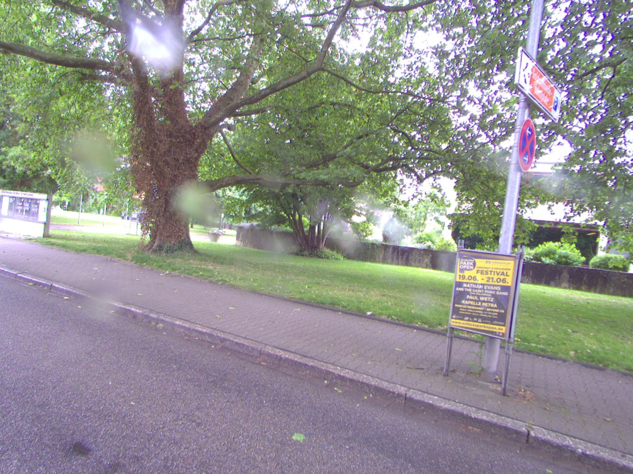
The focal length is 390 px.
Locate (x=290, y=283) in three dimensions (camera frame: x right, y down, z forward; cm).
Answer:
(-67, 118, 1006)

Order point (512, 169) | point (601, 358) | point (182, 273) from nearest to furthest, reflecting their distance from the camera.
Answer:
1. point (512, 169)
2. point (601, 358)
3. point (182, 273)

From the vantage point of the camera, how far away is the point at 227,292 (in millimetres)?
8649

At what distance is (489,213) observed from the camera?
18.4m

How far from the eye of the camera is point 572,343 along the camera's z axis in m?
6.94

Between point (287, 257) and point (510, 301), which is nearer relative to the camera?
point (510, 301)

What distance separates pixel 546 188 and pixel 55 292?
1354cm

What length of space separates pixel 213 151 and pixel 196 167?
6053mm

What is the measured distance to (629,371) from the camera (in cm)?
590

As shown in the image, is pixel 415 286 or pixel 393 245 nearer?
pixel 415 286

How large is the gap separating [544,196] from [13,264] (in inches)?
646

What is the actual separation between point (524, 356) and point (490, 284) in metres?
2.34

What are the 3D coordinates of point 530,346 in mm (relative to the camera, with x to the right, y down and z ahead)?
(3508, 1746, 6610)

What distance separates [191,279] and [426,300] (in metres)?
6.11

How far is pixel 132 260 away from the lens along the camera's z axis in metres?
11.4

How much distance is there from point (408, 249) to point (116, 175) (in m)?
17.9

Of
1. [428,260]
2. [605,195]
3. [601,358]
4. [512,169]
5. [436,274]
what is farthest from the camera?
[428,260]

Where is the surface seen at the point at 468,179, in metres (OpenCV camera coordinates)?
(5.88, -2.13, 15.63)

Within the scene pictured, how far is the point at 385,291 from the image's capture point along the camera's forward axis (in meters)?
11.1

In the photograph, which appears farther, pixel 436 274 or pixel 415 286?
pixel 436 274

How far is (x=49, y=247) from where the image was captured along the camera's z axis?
13244 mm

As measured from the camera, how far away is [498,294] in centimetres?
448

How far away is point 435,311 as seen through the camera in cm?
843
